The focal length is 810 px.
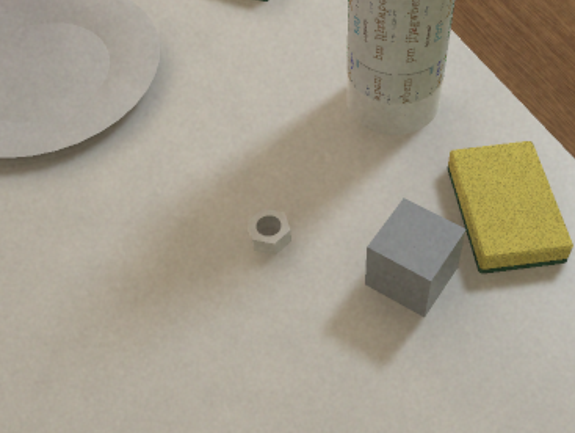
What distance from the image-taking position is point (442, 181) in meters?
0.703

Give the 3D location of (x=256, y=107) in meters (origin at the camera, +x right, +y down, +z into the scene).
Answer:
(-0.029, -0.103, 0.765)

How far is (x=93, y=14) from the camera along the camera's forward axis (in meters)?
0.839

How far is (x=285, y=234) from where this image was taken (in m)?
0.659

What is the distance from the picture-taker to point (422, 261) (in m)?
0.592

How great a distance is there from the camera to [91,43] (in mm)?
822

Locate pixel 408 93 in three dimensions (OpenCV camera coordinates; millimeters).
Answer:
(104, -106, 693)

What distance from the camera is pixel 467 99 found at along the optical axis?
758 millimetres

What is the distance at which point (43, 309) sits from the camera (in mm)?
648

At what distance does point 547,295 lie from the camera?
2.073 feet

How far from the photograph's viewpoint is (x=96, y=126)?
74.2 centimetres

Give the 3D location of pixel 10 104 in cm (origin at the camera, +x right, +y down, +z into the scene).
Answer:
(-26.4, -10.7, 77.7)
